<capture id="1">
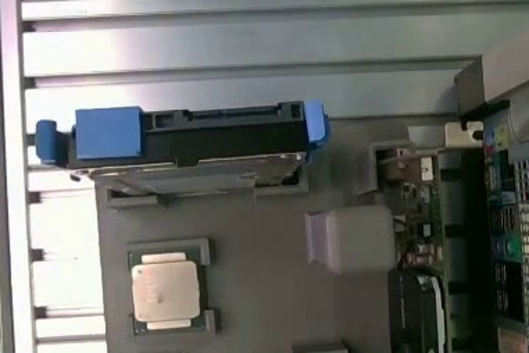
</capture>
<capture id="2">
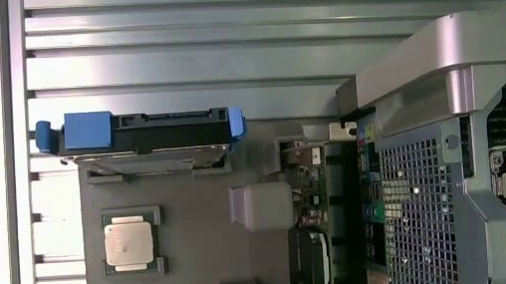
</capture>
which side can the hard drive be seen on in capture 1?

left

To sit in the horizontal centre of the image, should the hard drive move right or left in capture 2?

right

